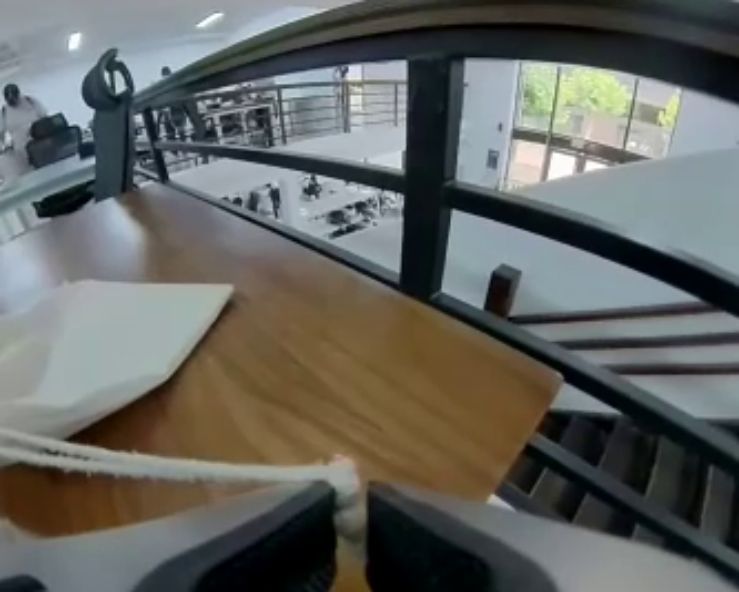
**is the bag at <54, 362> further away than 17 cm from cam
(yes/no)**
Yes

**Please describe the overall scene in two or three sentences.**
A gripper with black fingertips is positioned at a white rope handle attached to a white, paper-like item resting on a brown wooden surface. Beyond it, a dark railing borders a staircase and overlooks a bright, open interior with desks and chairs. Large windows in the background reveal green foliage outside.

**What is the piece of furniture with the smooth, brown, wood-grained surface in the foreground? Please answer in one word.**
Table

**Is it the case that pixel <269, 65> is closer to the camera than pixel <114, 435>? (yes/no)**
No

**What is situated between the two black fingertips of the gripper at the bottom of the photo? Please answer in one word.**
Rope

